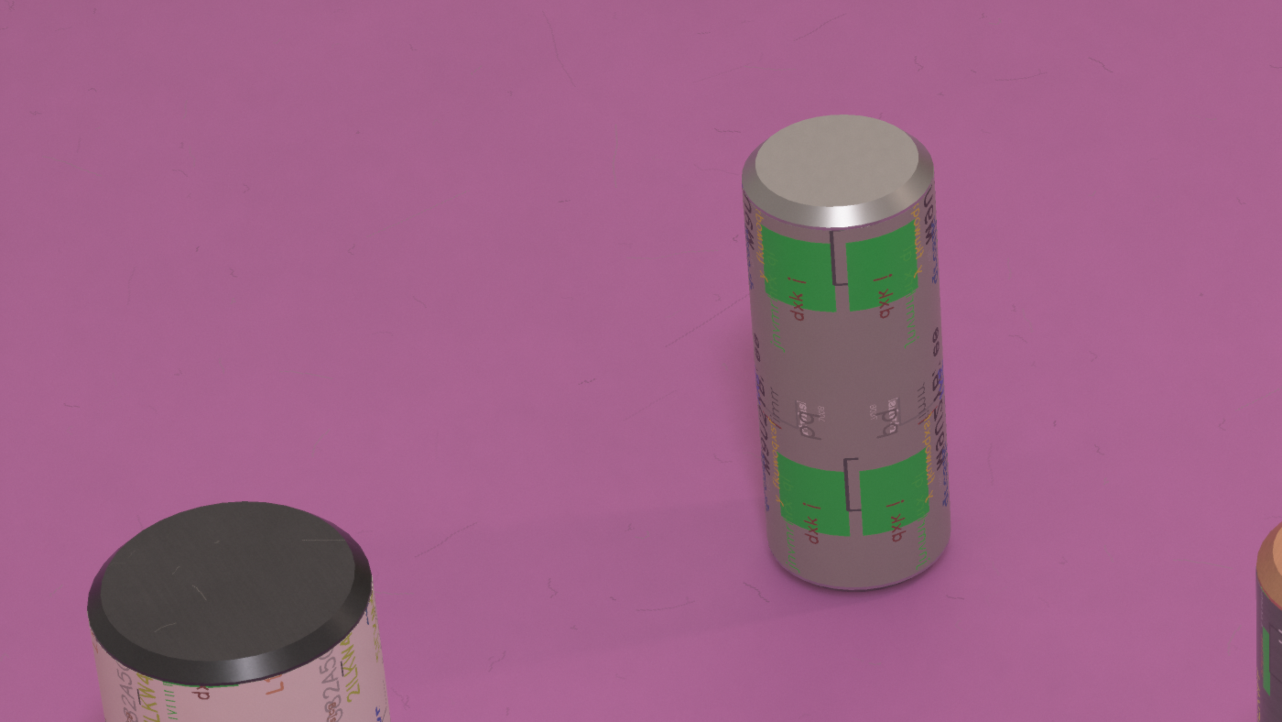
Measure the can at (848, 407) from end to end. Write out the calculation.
Actual size ≈ 14.0 cm
Opposite edges: (835, 114), (857, 591)
Size in the image = √((857 − 835)² + (591 − 114)²) = 478 px
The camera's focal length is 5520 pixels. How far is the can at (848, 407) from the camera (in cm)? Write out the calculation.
Distance = focal length × actual size / size in the image = 5520 × 14.0 / 478 = 161.7 cm
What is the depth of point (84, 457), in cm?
165.5
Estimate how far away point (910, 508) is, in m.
1.560
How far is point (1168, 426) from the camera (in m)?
1.630
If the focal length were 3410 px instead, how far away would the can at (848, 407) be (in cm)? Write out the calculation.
Distance = focal length × actual size / size in the image = 3410 × 14.0 / 478 = 99.9 cm
